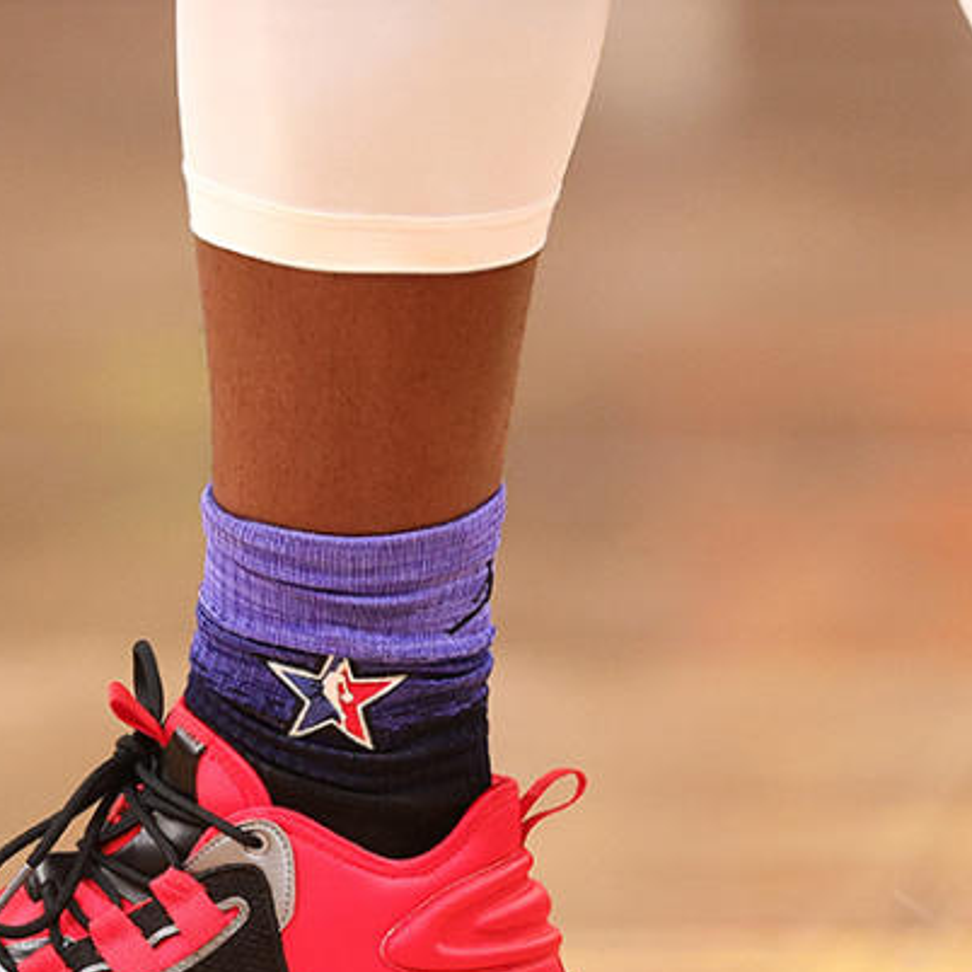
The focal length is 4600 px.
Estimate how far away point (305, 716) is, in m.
1.514
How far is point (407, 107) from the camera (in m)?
1.436
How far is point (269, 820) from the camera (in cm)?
150.8
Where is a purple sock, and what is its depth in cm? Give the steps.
Pixel: (351, 666)
Edge pixels: (206, 492), (448, 830)
Size in the image = sqrt((448 - 206)**2 + (830 - 492)**2) = 416 px
True size ~ 13.7 cm
Depth = focal length * true size / size in the image = 4600 * 13.7 / 416 = 151.5 cm
